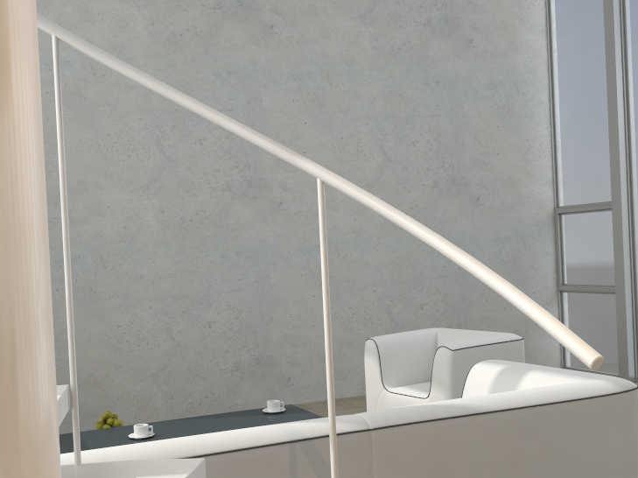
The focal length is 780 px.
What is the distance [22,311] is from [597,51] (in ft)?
24.2

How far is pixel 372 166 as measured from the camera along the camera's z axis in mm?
7021

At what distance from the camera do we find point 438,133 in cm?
734

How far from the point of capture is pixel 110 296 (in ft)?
19.6

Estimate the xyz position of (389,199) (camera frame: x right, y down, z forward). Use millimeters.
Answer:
(629, -358, 7084)

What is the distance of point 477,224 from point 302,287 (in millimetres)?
1920

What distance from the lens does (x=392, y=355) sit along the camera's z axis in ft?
17.1

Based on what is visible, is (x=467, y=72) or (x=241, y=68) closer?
(x=241, y=68)

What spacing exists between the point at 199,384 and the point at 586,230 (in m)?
3.97

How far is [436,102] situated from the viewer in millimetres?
7341

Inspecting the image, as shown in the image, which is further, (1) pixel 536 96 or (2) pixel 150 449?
(1) pixel 536 96

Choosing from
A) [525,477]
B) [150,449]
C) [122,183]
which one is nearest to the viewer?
[150,449]

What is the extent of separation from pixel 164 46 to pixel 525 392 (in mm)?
4341

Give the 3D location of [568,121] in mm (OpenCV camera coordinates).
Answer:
(2422, -1142, 7762)

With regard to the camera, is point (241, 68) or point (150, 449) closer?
point (150, 449)

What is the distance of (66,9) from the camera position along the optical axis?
232 inches

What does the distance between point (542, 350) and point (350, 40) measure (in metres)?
3.55

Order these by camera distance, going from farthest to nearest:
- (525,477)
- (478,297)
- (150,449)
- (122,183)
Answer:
1. (478,297)
2. (122,183)
3. (525,477)
4. (150,449)

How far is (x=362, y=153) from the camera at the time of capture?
6.98 m

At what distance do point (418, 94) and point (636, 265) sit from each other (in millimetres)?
2469

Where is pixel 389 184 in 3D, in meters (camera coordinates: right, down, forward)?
(0.64, -0.49, 7.10)

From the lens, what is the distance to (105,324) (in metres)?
5.94

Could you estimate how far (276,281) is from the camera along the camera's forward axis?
21.6 feet
